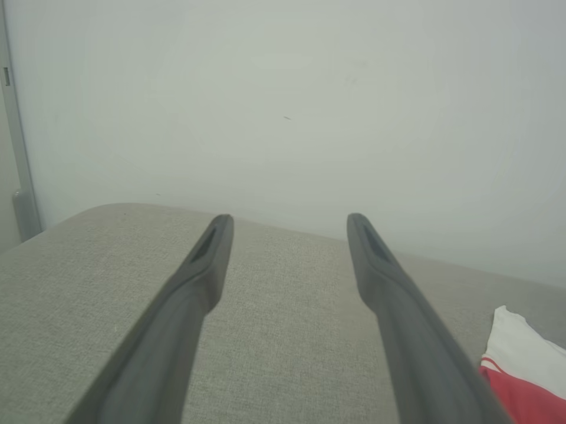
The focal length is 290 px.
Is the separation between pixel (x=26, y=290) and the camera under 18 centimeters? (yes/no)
no

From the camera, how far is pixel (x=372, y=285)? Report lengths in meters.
approximately 0.079 meters

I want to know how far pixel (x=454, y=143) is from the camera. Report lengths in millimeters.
approximately 532 millimeters

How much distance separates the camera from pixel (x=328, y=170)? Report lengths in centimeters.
approximately 58.9 centimeters

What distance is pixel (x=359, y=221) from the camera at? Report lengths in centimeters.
approximately 9.5 centimeters

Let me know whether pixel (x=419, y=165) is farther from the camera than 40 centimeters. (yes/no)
yes

